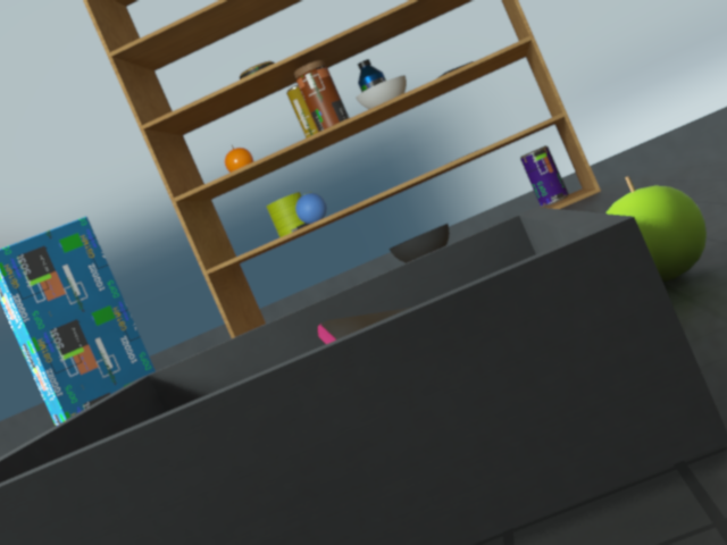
The distance from the camera to the surface at <127, 90> is 227.9 centimetres.
Measured from the camera, the surface at <369, 422> is 34.3 centimetres away.
The camera sees the surface at <448, 462> at a depth of 34.2 centimetres.
Measured from the camera, the surface at <236, 328> is 232.4 centimetres away.
Along the camera's viewing axis, the surface at <163, 477> is 35.0 centimetres out.
In this image, the depth of the surface at <627, 475> is roughly 33.8 centimetres.
Judging by eye, the surface at <267, 164> is 232.9 centimetres from the camera.
